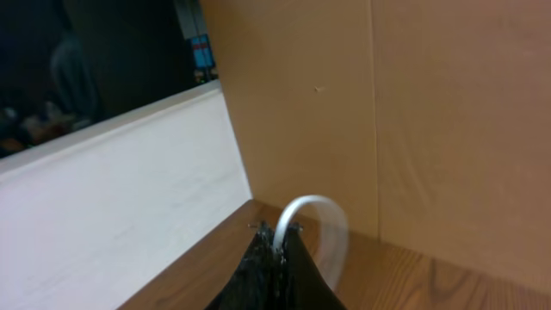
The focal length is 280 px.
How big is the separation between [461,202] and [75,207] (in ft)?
2.358

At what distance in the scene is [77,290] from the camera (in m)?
0.530

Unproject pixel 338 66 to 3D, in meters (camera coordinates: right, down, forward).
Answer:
(0.126, -0.166, 0.532)

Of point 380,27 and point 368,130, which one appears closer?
point 380,27

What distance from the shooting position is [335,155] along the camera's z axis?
0.632 m

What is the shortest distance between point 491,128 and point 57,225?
2.465 ft

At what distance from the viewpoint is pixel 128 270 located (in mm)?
606

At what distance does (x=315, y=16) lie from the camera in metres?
0.516

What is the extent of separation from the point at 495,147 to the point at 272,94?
0.439 meters

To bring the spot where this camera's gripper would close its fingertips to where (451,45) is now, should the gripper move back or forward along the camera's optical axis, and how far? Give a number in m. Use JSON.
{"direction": "forward", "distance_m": 0.317}

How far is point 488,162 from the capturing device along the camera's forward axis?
45.3 cm

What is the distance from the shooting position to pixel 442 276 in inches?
21.12

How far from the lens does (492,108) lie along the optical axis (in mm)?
417

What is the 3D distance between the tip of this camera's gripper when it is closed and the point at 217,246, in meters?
0.726

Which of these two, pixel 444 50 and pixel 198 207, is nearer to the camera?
pixel 444 50

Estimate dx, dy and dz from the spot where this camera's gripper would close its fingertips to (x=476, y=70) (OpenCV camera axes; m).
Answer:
(0.300, -0.158, 0.313)

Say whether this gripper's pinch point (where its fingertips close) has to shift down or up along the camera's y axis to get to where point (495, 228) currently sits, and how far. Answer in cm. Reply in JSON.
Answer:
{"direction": "down", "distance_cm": 9.8}

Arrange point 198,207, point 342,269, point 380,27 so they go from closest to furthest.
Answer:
1. point 380,27
2. point 342,269
3. point 198,207

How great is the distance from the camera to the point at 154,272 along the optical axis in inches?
25.80

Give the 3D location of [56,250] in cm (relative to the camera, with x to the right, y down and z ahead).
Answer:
(-39.3, 17.5, 50.1)

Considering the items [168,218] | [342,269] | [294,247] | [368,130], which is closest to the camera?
[294,247]

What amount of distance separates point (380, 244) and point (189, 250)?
48.1 cm

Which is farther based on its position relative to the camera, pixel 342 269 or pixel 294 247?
pixel 342 269

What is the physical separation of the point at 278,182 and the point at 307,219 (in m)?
0.130

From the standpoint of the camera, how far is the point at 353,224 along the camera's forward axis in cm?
69.5

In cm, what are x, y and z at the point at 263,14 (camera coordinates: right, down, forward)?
(-2.1, -29.0, 57.8)

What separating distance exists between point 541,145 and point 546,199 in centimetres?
9.2
